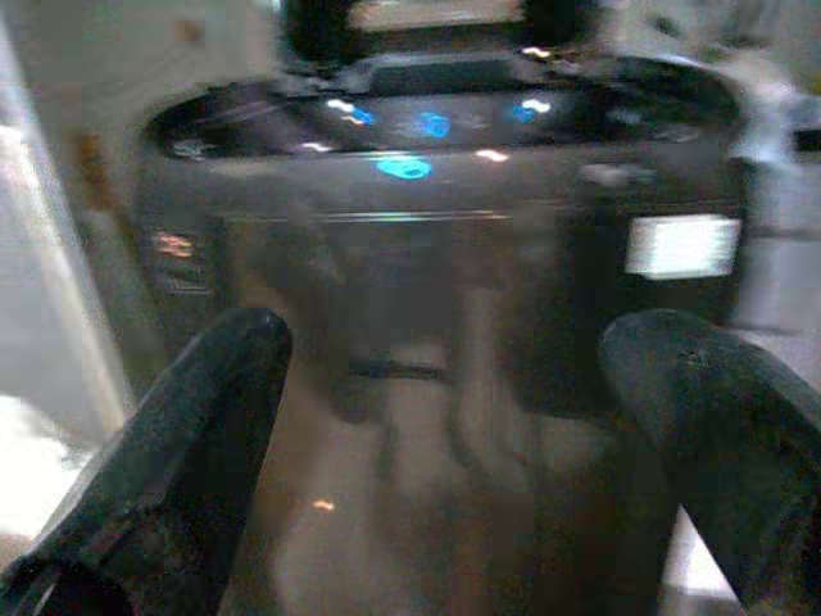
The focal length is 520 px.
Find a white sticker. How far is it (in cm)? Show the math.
Position in the image: (671, 247)
Endpoints: (683, 216), (683, 277)
Apparent size = 277 - 216 = 61 px
Real size ≈ 4.6 cm
Depth = focal length × real size / apparent size = 520 × 4.6 / 61 = 39.2 cm
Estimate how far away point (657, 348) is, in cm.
8.7
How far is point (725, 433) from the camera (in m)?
0.07
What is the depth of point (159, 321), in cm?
49.2
